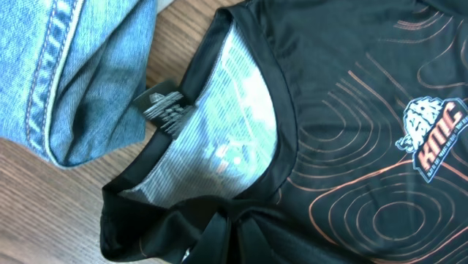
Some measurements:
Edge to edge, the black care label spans 2.8 cm.
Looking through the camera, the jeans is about 10.9 cm away.
